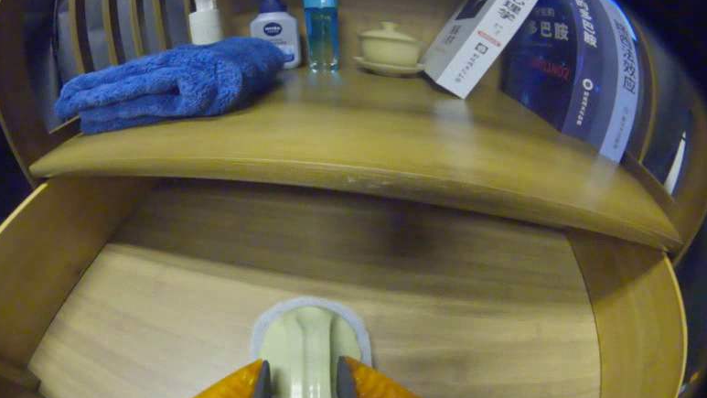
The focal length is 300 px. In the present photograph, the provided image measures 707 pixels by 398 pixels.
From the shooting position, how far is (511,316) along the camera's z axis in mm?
191

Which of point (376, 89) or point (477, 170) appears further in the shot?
point (376, 89)

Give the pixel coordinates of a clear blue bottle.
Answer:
[320, 28]

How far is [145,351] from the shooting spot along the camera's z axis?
0.470 ft

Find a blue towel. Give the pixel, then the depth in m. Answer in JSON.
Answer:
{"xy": [171, 83], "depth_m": 0.151}

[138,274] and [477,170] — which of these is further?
[138,274]

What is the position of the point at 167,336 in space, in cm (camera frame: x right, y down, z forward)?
(-12.8, 10.6, 15.8)

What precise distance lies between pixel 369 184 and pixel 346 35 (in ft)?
1.20

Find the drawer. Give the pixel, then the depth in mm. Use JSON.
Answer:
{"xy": [152, 339], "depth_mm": 153}

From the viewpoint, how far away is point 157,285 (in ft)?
0.64

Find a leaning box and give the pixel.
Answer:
(483, 28)

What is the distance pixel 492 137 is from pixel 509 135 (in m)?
0.03

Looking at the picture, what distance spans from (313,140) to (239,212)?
0.536 ft

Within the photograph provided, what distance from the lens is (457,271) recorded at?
0.23 meters

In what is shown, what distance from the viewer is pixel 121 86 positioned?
5.76 inches

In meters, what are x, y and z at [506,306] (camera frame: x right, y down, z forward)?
(0.123, 0.088, 0.198)

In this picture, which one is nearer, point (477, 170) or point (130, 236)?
point (477, 170)

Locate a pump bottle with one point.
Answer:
(205, 14)

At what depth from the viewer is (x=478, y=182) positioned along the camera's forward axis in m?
0.13

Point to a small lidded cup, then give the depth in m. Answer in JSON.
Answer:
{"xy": [390, 46], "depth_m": 0.289}

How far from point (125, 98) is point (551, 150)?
30.5cm

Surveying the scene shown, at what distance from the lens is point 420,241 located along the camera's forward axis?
0.25 meters

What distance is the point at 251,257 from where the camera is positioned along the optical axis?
0.753 feet
